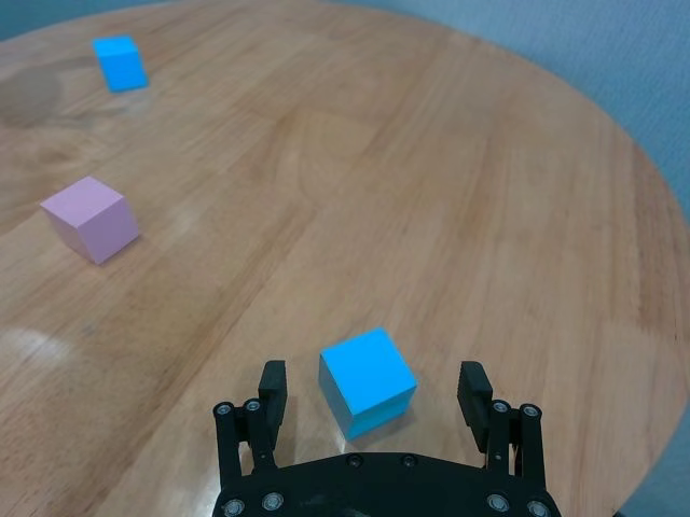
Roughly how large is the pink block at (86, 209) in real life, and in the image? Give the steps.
True size ≈ 4.2 cm
Edges: (70, 186), (117, 251)
Size in pixels = √((117 - 70)² + (251 - 186)²) = 80 px
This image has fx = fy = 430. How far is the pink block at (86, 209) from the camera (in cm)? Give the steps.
Distance from the camera = focal length · true size / size in pixels = 430 · 4.2 / 80 = 22.6 cm
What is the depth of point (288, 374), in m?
0.201
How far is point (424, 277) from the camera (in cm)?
24.5
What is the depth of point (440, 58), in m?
0.437
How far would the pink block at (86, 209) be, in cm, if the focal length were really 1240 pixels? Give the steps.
Distance from the camera = focal length · true size / size in pixels = 1240 · 4.2 / 80 = 65.1 cm
